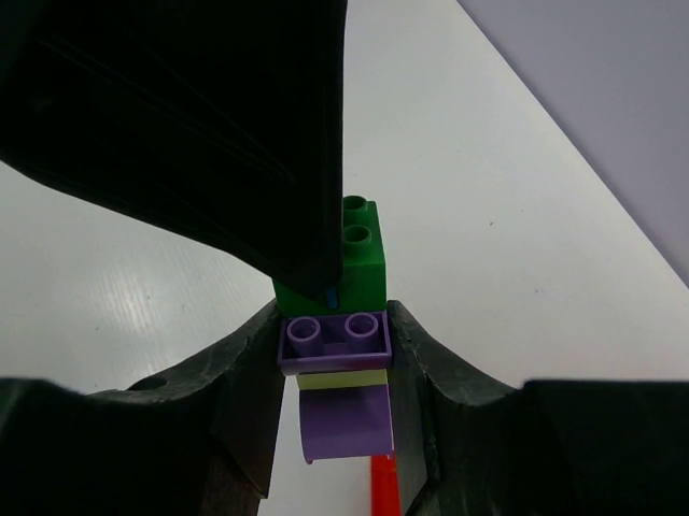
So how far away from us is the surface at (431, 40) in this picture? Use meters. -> Maybe 0.521 m.
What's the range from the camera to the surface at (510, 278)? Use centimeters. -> About 41.7 cm from the camera.
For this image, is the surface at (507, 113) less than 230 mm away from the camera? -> no
